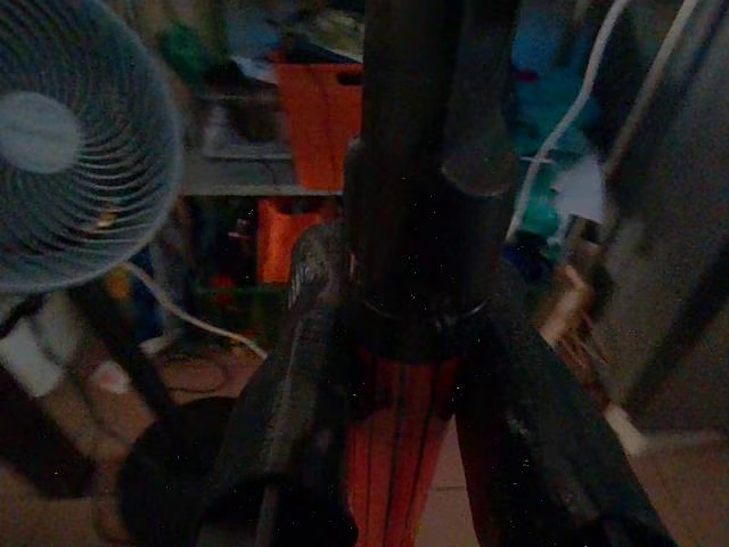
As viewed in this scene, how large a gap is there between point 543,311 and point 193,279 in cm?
74.4

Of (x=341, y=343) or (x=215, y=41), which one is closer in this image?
(x=341, y=343)

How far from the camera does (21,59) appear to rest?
348 millimetres

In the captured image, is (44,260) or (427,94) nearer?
(427,94)

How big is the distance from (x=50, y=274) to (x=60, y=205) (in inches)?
2.20

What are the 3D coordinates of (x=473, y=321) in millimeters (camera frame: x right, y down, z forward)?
(15, 7, 67)

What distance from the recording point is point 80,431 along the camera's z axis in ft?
3.15

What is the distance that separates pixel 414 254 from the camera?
5.9 centimetres

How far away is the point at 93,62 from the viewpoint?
37.9cm

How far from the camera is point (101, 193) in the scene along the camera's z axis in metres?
0.40

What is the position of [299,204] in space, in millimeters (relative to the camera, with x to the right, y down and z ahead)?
(-122, -122, 837)

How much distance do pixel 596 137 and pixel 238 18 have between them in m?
0.75

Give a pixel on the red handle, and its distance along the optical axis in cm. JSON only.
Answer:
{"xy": [400, 439], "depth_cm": 8.5}

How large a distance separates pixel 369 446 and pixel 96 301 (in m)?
0.56

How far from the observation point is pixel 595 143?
911 mm

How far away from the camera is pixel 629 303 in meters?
0.87

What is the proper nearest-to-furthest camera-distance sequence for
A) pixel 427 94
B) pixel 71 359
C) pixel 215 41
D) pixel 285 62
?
pixel 427 94
pixel 285 62
pixel 215 41
pixel 71 359

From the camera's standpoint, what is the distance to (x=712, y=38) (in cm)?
67.0
